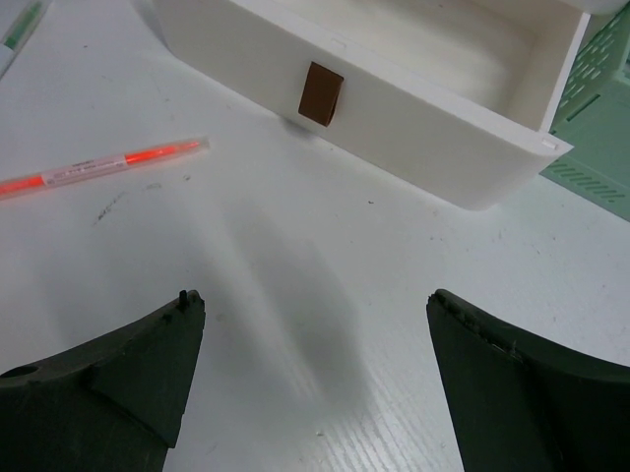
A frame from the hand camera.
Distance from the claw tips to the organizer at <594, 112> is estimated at 20.2 centimetres.
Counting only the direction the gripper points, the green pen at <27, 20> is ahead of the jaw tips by 21.2 centimetres.
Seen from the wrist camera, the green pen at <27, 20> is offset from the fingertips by 20.0 centimetres left.
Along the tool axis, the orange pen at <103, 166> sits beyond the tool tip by 11.1 centimetres.
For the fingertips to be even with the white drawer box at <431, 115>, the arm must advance 10.2 centimetres.
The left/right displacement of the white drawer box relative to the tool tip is 6.2 centimetres right.
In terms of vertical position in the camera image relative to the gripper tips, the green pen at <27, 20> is further up.
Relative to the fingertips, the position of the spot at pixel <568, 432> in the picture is lower.
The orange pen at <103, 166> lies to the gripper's left.
